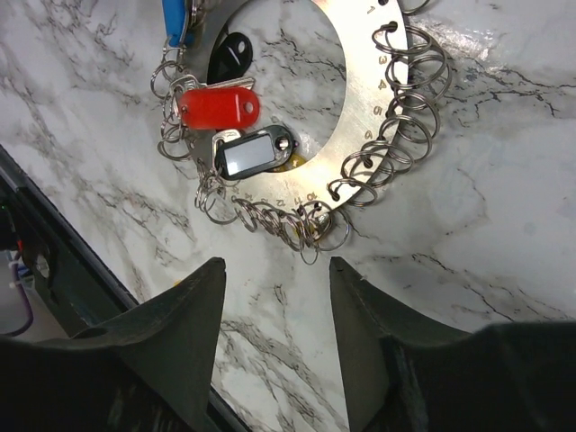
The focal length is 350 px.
Q: What's the depth of pixel (362, 149) in this frame?
[a] 0.157 m
[b] 0.535 m
[c] 0.290 m
[d] 0.988 m
A: [a] 0.157 m
Q: Depth estimate for pixel (389, 166), please.
[a] 0.158 m
[b] 0.100 m
A: [a] 0.158 m
Q: Say the depth of pixel (477, 326).
[a] 0.152 m
[b] 0.070 m
[c] 0.033 m
A: [a] 0.152 m
Q: What's the camera depth reading for pixel (323, 311)?
[a] 0.048 m
[b] 0.098 m
[c] 0.199 m
A: [c] 0.199 m
Q: Estimate how far from the lens pixel (247, 220) is.
[a] 0.102 m
[b] 0.217 m
A: [b] 0.217 m
Q: Any idea how far pixel (362, 149) is from pixel (477, 326)?
[a] 0.051 m
[b] 0.092 m
[c] 0.165 m
A: [b] 0.092 m
Q: Looking at this photo, is pixel (499, 407) or pixel (190, 373) farther from where the picture was taken?
[a] pixel (499, 407)
[b] pixel (190, 373)
A: [b] pixel (190, 373)
